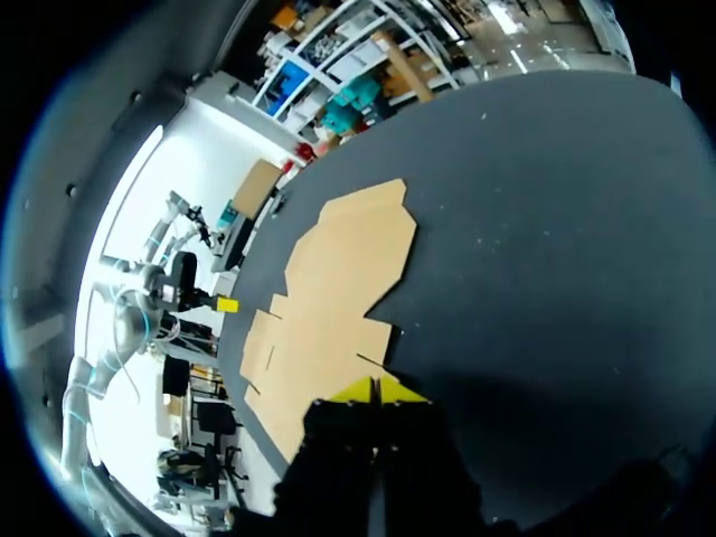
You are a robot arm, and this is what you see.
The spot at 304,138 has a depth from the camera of 286 cm.
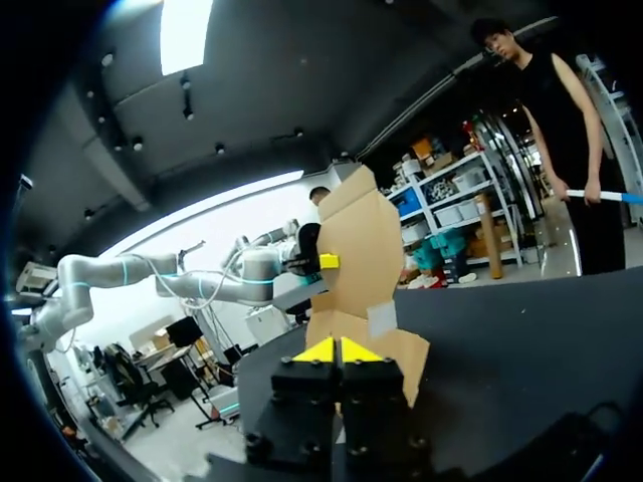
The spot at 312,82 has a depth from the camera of 210 cm.
